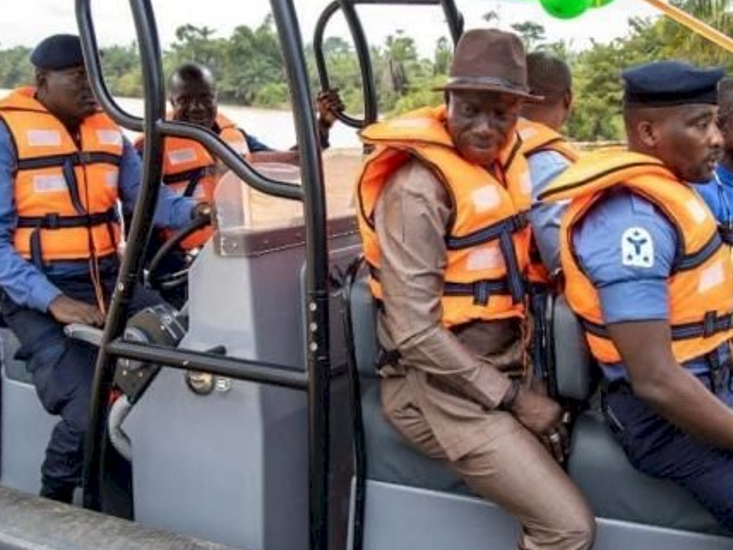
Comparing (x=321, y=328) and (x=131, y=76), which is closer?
(x=321, y=328)

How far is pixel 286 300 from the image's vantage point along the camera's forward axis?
80.9 inches

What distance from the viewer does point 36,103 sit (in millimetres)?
2503

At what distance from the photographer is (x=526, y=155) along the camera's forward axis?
227cm

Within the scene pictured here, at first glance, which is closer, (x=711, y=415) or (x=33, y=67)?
(x=711, y=415)

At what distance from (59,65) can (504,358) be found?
1.42 m

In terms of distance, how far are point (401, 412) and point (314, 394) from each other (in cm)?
20

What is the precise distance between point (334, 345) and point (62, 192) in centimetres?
89

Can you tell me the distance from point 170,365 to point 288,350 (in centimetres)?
26

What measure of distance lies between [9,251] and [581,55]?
28.8 m

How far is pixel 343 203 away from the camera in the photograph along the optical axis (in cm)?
246

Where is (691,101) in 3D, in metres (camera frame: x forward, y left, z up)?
(1.75, -0.62, 0.33)

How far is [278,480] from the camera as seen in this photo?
2.01 meters

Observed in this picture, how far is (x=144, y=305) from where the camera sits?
2.62 metres

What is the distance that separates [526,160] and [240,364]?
866mm

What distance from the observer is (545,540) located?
1725 mm

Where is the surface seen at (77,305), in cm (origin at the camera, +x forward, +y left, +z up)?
(236, 72, -8)

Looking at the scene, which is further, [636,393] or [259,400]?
[259,400]

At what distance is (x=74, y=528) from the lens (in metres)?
1.89

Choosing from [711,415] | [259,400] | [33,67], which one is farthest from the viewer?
[33,67]

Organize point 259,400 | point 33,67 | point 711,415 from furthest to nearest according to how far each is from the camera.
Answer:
1. point 33,67
2. point 259,400
3. point 711,415

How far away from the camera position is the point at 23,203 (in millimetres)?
2461

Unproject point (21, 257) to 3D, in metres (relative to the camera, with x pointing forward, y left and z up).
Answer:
(2.41, 0.88, 0.04)
